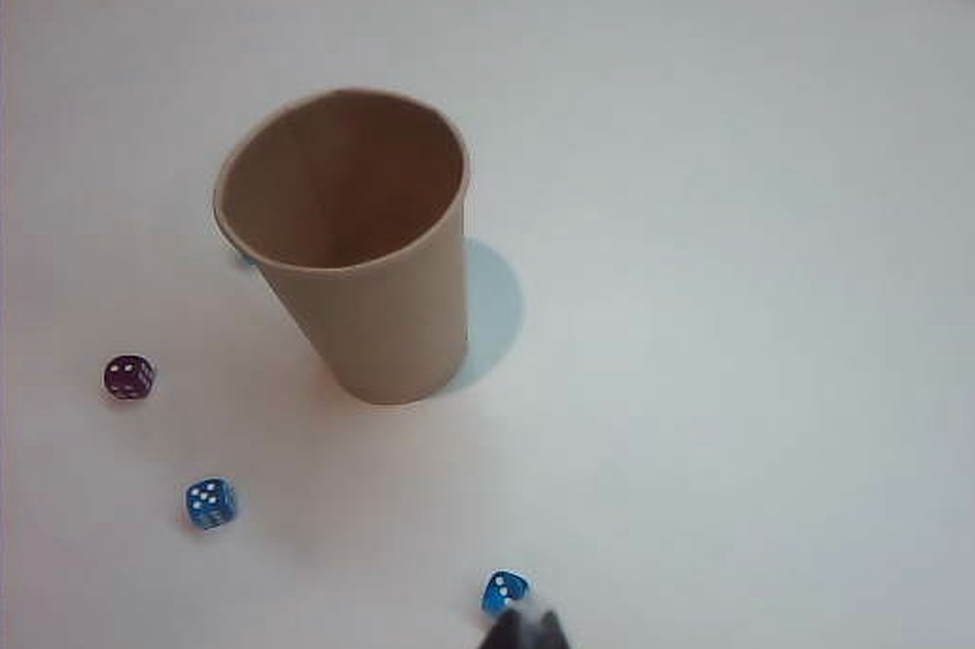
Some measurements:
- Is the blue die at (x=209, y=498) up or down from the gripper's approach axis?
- down
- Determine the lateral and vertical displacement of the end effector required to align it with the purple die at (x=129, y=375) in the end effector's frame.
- left 16.6 cm, then down 11.0 cm
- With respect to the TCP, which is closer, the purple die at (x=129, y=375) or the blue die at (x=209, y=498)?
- the blue die
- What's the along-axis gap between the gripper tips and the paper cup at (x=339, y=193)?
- approximately 21.2 cm
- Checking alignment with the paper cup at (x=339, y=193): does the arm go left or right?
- left
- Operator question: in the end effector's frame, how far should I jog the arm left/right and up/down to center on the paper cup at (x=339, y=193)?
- left 9.1 cm, then down 5.3 cm
